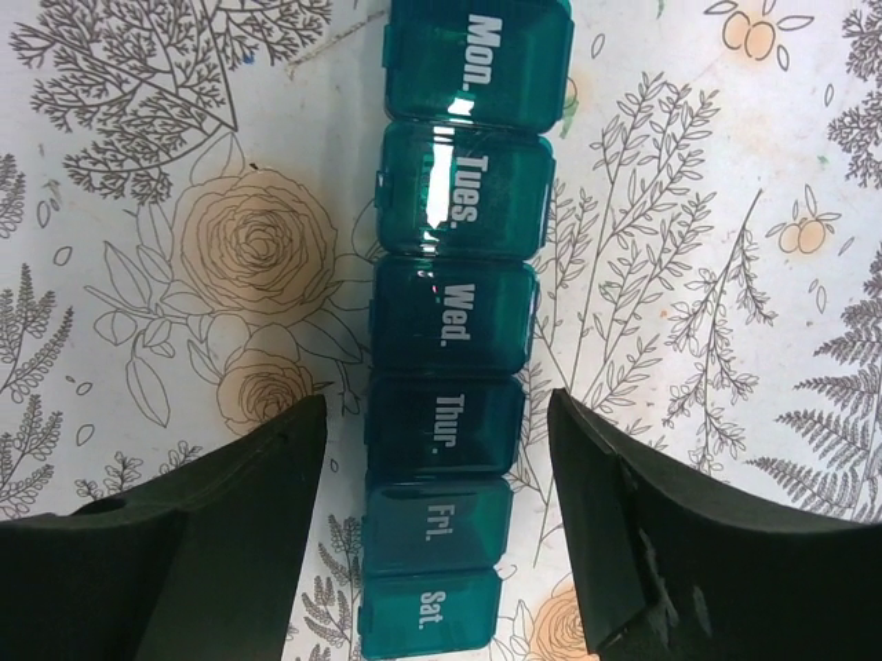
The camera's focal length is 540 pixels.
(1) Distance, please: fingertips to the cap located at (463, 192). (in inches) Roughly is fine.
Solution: approx. 2 inches
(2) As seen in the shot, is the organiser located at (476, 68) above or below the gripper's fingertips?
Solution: above
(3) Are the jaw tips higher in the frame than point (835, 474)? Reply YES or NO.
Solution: YES
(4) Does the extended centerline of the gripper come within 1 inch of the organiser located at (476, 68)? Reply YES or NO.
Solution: NO
